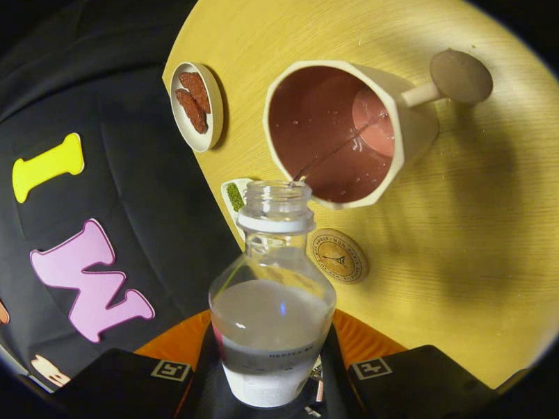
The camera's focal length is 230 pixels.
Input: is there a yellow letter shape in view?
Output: Yes, there's a yellow one on the left side.
Input: What is the distance between the point @ (351, 131) and the point @ (235, 194), measured point to point? Use a full sentence.
Output: The straight-line distance between the point @ (351, 131) and the point @ (235, 194) is 0.317 m.
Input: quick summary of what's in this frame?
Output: A gripper holds a clear bottle at the mouth of a pinkish-lined container on a light wood-look table, with a small dish nearby and colorful letter shapes on black fabric.
Input: the depth at the bottle @ (271, 291)? Use a full sentence.
Output: From the lens, the bottle @ (271, 291) is about 0.093 m away.
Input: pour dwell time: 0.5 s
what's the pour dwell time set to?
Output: The pour dwell time is 0.5 s.
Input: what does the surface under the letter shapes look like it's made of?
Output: Black fabric
